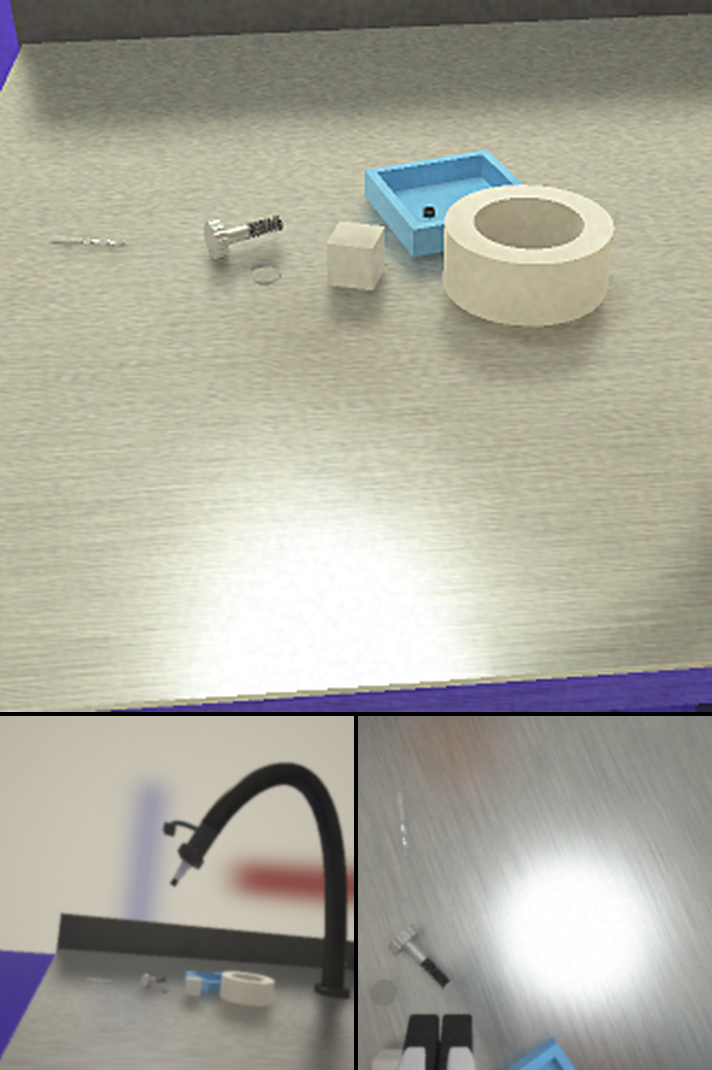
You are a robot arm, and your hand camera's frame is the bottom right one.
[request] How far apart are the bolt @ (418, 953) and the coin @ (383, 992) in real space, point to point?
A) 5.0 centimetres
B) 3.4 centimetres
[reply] A) 5.0 centimetres
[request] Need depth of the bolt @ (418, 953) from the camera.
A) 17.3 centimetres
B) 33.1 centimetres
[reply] B) 33.1 centimetres
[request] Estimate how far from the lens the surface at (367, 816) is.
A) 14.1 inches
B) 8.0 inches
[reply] A) 14.1 inches
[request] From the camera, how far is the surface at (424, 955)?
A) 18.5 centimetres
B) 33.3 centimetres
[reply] B) 33.3 centimetres
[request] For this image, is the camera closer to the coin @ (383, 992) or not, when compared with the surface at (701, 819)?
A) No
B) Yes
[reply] B) Yes
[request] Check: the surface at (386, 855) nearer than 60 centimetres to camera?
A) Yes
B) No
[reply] A) Yes
